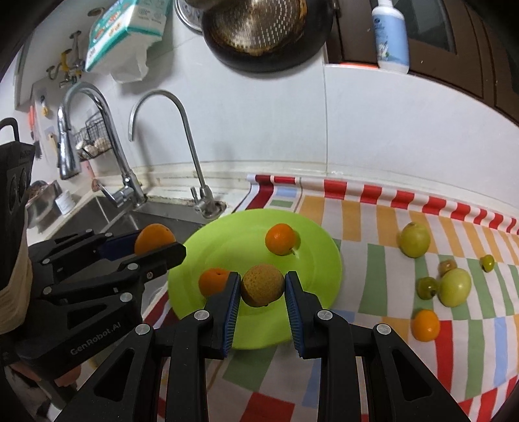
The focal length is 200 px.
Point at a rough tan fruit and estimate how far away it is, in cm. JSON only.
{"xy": [263, 281], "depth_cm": 11.0}
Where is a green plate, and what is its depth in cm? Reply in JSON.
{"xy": [231, 243], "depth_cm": 29.4}
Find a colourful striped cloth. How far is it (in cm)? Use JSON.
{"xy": [272, 383], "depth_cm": 14.2}
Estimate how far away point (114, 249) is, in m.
0.128
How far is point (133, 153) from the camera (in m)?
0.528
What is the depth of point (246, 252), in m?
0.280
